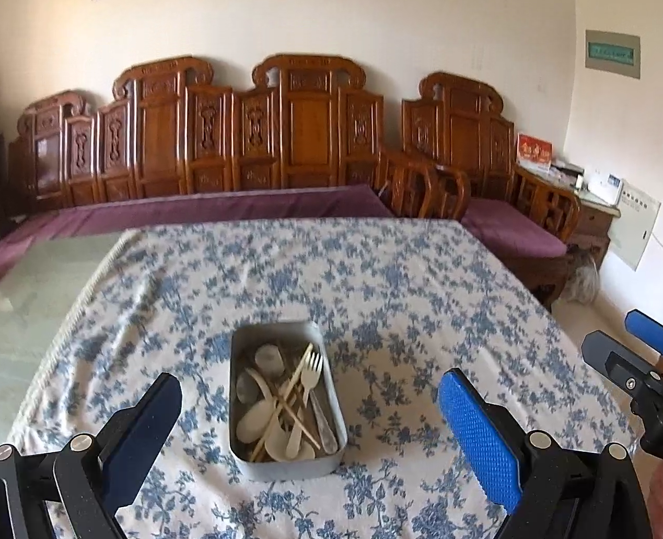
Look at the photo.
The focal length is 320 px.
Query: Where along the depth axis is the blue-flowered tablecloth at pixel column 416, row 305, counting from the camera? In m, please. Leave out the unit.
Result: 0.586
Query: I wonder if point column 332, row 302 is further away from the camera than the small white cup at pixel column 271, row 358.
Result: Yep.
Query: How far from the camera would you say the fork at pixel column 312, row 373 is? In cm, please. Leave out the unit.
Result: 41.6
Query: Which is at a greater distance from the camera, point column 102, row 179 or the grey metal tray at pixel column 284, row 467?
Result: point column 102, row 179
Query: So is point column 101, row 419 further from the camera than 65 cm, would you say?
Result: Nope.
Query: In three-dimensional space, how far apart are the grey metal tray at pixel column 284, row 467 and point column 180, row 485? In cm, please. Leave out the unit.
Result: 12.8
